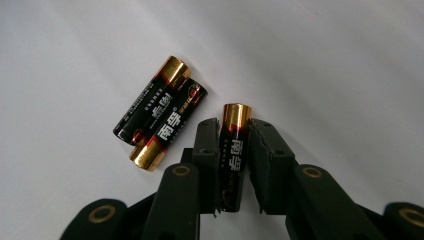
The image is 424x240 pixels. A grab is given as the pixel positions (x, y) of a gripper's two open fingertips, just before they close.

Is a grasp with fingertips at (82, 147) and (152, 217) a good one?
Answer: No

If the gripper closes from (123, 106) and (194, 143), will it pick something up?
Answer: Yes

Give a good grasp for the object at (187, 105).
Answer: [[129, 90], [203, 141]]

